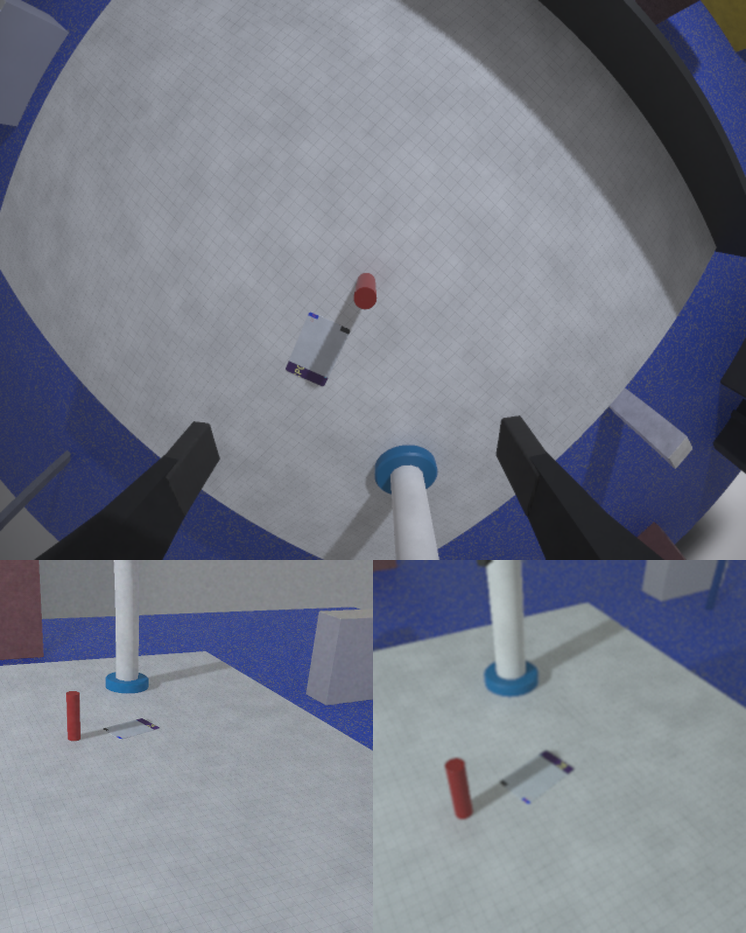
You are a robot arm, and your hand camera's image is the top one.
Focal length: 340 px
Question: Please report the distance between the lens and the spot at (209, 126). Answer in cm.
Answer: about 35.4 centimetres

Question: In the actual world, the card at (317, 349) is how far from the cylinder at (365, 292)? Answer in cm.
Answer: about 13.3 centimetres

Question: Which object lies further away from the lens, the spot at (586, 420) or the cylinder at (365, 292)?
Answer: the spot at (586, 420)

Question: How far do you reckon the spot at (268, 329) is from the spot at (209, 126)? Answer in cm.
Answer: about 26.2 centimetres

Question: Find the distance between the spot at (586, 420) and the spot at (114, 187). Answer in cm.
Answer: about 78.3 centimetres

